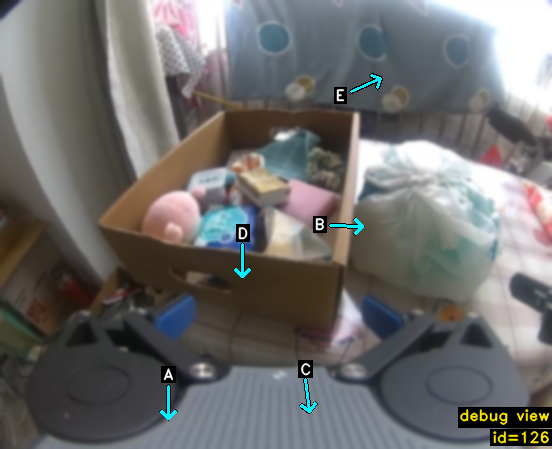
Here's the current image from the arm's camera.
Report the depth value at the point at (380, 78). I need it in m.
1.201

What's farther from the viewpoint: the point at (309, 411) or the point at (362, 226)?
point at (362, 226)

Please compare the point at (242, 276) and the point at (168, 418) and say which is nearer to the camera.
point at (168, 418)

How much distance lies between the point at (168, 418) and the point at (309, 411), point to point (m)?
0.031

